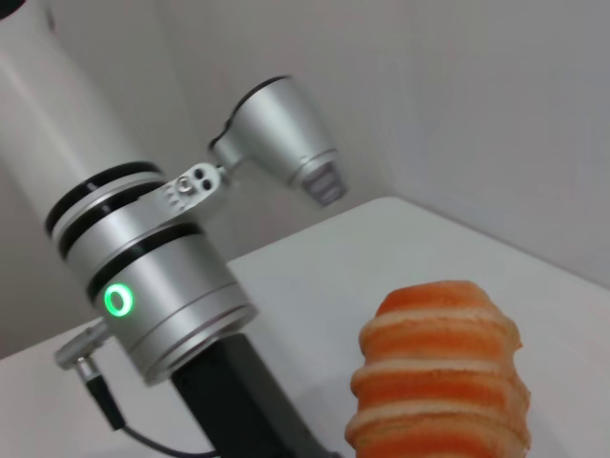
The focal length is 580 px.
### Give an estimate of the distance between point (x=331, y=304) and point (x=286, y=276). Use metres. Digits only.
0.092

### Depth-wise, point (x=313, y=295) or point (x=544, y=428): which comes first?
point (x=544, y=428)

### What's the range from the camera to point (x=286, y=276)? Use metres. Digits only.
0.681

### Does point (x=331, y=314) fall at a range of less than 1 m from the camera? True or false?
True.

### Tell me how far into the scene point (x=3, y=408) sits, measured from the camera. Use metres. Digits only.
0.567

